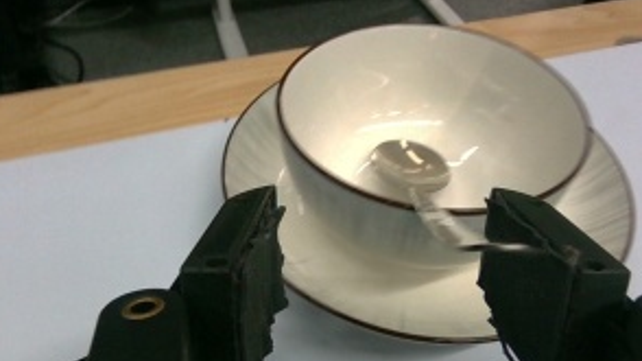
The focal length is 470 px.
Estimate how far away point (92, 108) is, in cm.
30.9
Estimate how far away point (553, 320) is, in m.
0.078
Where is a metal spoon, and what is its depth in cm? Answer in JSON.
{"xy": [411, 165], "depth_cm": 21.2}
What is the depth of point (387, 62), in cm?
20.9
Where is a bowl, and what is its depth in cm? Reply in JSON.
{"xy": [435, 86], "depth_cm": 21.2}
